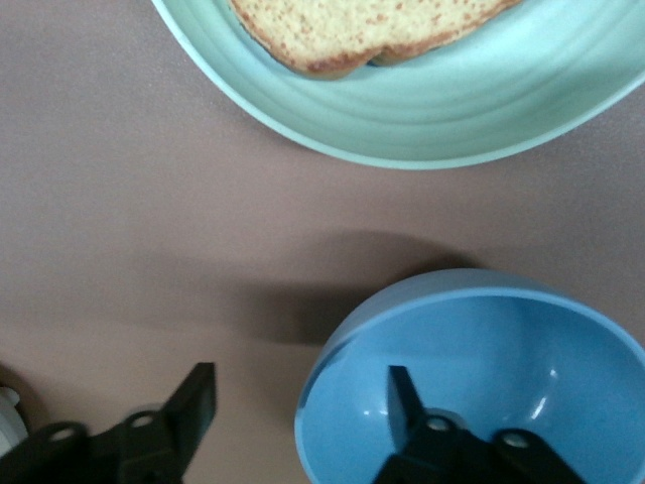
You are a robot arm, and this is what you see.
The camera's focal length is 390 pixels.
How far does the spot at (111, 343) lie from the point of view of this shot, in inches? 8.4
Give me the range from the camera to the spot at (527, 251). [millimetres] 176
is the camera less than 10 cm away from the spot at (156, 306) No.
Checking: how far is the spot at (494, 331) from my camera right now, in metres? 0.186
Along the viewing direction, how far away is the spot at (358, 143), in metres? 0.145
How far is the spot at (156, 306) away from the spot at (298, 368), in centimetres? 8.2
